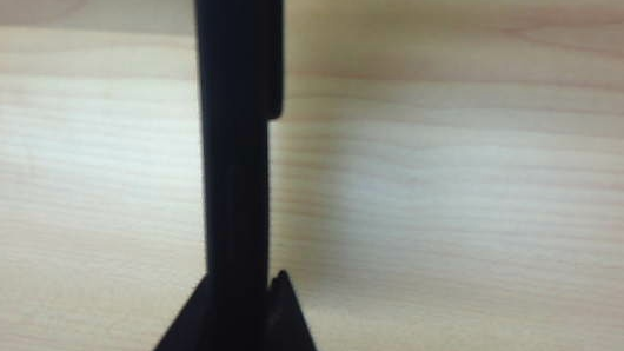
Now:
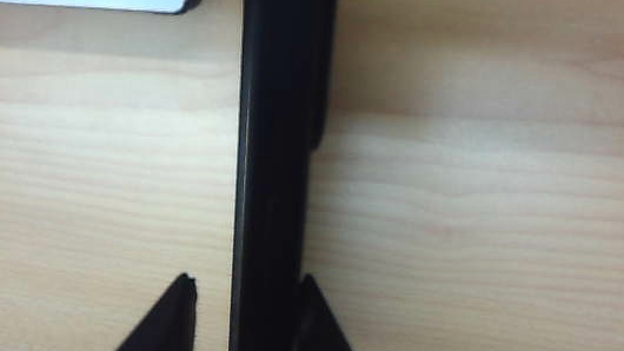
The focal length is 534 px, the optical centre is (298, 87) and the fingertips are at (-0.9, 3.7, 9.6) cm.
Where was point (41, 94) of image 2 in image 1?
[64, 68]
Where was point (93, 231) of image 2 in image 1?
[105, 191]
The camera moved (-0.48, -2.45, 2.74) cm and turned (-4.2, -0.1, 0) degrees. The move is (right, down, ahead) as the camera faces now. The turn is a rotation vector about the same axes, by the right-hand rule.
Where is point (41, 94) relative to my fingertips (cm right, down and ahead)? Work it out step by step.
In image 1: (64, 68)
Lens distortion: small
Without the rotation = (64, 68) rotated by (4.2, 0.1, 0) degrees = (64, 29)
Shift in y = 29 - 94 = -65 px
Pixels from centre = 29 - 87 = -58 px
Depth = (focal length * move down - pixels from centre * move ahead) / shift = (534 * (-2.45) - (-58) * 2.74) / (-65) = (-1308.3 - (-158.92)) / (-65) = -1149.38 / (-65) = 17.7 cm
Right of the camera = (x - centre x) * depth / focal length = (41 - 298) * 17.7 / 534 = -8.5 cm
Down from the camera = (y - centre y) * depth / focal length = (94 - 87) * 17.7 / 534 = 0.2 cm
From the fingertips = (right, down, depth) - fingertips = (-8.5, 0.2, 17.7) - (-0.9, 3.7, 9.6) = (-7.6, -3.5, 8.1) cm
Would the fingertips close on that exact spot? no
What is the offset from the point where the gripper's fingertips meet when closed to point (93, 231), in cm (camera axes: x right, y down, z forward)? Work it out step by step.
In image 1: (105, 191)
Lens distortion: small
Without the rotation = (105, 191) rotated by (4.2, 0.1, 0) degrees = (108, 151)
Shift in y = 151 - 231 = -80 px
Pixels from centre = 151 - 87 = 64 px
Depth = (focal length * move down - pixels from centre * move ahead) / shift = (534 * (-2.45) - 64 * 2.74) / (-80) = (-1308.3 - 175.36) / (-80) = -1483.66 / (-80) = 18.5 cm
Right of the camera = (x - centre x) * depth / focal length = (93 - 298) * 18.5 / 534 = -7.1 cm
Down from the camera = (y - centre y) * depth / focal length = (231 - 87) * 18.5 / 534 = 5.0 cm
From the fingertips = (right, down, depth) - fingertips = (-7.1, 5.0, 18.5) - (-0.9, 3.7, 9.6) = (-6.2, 1.3, 8.9) cm
Would the fingertips close on that exact spot? no
